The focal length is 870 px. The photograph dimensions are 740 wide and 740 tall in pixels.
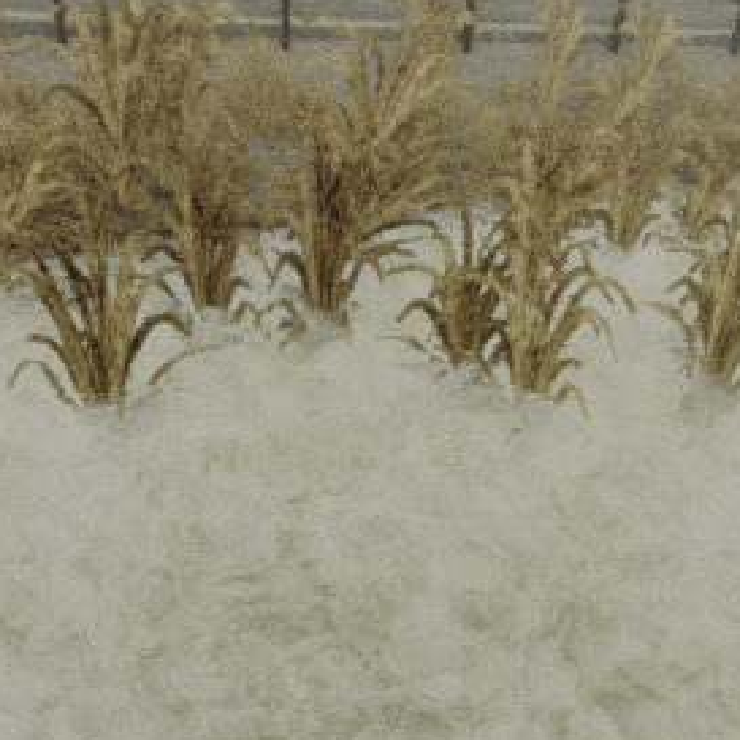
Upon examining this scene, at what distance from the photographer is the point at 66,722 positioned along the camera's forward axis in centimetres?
407

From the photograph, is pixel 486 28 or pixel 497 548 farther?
pixel 486 28

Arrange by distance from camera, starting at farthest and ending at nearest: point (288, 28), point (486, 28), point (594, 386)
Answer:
point (486, 28)
point (288, 28)
point (594, 386)

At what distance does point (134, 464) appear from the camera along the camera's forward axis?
529cm

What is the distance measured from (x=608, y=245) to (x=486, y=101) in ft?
7.73

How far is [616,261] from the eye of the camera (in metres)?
6.62

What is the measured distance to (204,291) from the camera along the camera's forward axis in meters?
5.49

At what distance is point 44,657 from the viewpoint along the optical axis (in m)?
4.32

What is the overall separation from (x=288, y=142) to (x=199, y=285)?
2.16 m

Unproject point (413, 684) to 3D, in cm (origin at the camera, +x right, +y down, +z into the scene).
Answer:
(24, 143, 418)

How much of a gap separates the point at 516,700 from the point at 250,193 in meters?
4.01

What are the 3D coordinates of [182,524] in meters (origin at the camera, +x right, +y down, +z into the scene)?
(-0.92, 0.78, 4.94)

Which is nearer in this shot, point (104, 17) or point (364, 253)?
point (104, 17)

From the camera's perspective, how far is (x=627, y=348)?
6432 millimetres

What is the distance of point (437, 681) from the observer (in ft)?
13.8

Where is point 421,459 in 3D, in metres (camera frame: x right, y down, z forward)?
(0.35, 0.53, 5.38)

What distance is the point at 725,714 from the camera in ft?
13.2

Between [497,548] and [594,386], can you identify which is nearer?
[497,548]

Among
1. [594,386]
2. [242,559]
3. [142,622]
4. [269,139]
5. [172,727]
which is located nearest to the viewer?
[172,727]

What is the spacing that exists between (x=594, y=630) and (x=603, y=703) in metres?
0.41

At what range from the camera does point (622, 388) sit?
19.7 ft

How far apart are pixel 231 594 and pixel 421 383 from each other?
199 cm

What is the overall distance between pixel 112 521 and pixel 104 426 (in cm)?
49
